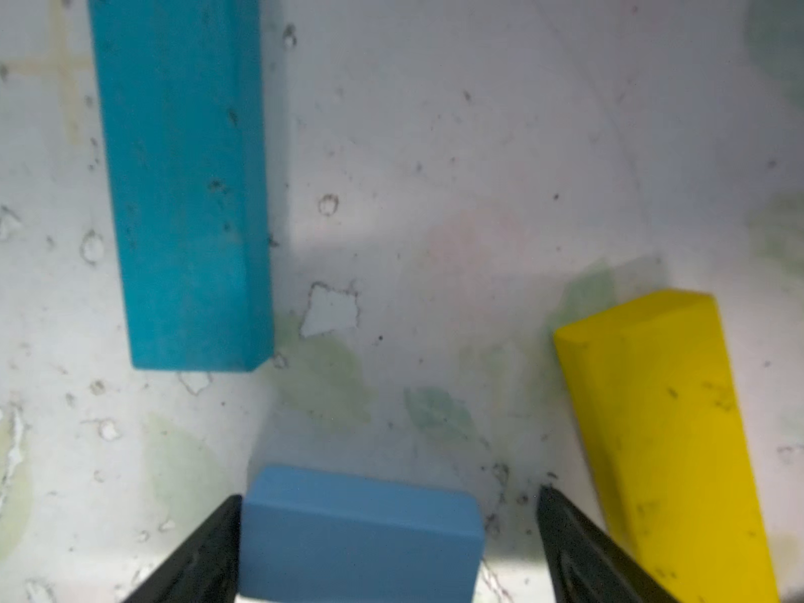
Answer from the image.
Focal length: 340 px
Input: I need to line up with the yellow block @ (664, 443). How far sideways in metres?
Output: 0.059 metres right.
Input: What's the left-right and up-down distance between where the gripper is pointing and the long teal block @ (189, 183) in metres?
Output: 0.043 metres left / 0.078 metres up.
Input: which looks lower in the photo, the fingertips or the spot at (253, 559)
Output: The spot at (253, 559).
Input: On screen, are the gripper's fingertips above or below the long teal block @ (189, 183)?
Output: Below.
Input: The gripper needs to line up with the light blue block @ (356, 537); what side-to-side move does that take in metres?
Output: 0.010 metres left.
